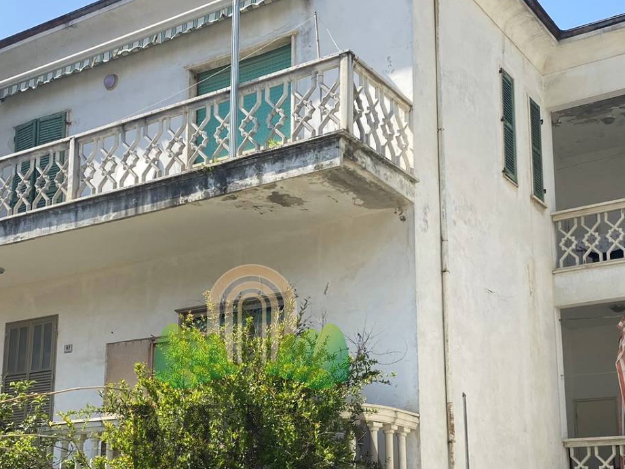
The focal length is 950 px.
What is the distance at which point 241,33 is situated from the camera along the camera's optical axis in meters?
12.7

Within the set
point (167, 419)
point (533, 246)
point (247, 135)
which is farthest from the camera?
point (533, 246)

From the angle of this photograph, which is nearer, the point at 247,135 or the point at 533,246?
the point at 247,135

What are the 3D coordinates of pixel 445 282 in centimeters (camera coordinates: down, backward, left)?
(54, -1064, -147)

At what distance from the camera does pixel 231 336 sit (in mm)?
9808

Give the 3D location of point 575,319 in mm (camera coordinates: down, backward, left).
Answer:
(1534, -17216, -4706)

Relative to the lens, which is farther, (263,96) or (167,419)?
(263,96)

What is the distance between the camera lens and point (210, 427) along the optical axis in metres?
8.42

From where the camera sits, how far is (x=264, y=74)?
12254mm

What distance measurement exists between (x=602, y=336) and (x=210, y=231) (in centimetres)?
921

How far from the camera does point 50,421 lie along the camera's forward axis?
10753 millimetres

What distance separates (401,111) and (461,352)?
276 cm

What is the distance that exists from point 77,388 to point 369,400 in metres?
3.02

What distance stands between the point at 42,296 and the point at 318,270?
4624 millimetres

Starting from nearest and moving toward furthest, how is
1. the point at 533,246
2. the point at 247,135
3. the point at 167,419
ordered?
the point at 167,419 < the point at 247,135 < the point at 533,246

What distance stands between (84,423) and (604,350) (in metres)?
10.8

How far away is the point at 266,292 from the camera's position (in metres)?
11.2

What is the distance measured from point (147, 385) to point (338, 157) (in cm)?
285

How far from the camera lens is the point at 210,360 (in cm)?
895

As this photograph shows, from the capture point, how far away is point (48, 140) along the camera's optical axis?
14.1 metres

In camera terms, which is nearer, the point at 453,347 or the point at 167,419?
the point at 167,419

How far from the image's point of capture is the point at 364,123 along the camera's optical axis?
999 centimetres

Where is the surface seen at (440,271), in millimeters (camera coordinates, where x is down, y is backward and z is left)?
(414, -10634, -1418)
